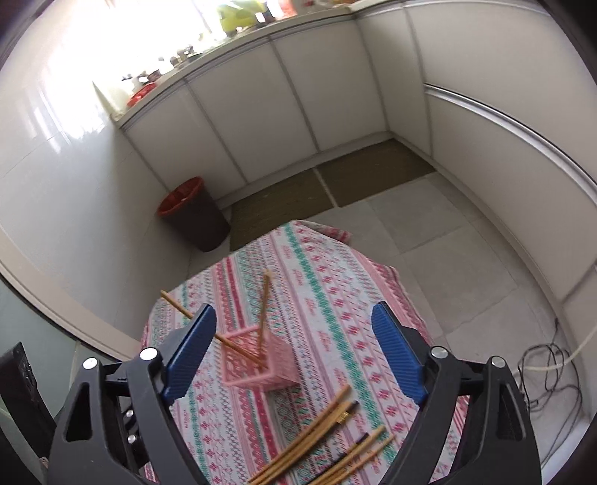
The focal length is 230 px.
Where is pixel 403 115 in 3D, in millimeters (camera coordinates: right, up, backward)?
(474, 570, -798)

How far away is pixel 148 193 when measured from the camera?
896 mm

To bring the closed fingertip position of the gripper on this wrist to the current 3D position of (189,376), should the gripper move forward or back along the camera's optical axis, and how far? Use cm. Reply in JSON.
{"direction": "back", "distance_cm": 5.8}

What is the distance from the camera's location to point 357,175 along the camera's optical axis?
3.273 ft

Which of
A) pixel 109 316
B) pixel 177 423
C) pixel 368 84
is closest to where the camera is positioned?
pixel 177 423

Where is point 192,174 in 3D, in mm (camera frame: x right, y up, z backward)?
(-512, 366, -1036)

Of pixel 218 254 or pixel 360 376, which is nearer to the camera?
pixel 360 376

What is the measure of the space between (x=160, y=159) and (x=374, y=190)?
3.314ft

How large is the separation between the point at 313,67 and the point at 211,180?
0.736 metres

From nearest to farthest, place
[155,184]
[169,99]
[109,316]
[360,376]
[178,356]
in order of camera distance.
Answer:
1. [178,356]
2. [360,376]
3. [109,316]
4. [169,99]
5. [155,184]

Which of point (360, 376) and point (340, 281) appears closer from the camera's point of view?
point (360, 376)

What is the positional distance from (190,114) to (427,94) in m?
0.954

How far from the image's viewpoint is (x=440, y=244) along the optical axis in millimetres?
624

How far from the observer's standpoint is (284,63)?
0.739 m

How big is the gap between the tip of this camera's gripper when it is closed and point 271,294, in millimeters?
312

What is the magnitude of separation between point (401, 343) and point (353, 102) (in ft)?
3.676

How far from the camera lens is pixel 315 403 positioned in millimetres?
276

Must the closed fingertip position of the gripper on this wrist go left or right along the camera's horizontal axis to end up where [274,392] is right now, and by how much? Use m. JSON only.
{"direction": "left", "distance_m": 0.032}

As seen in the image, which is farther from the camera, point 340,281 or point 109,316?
point 109,316

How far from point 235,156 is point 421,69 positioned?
88.7cm

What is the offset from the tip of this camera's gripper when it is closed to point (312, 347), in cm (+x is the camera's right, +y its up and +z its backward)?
(2.7, -12.2, -20.8)

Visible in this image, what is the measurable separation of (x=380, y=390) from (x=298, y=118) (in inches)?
41.14

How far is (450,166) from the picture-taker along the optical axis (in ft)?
2.149

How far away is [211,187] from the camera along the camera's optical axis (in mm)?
1117

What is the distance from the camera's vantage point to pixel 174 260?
3.098 feet

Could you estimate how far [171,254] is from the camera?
0.943 meters

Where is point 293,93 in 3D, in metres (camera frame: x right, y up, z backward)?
(-0.005, 0.672, -0.844)
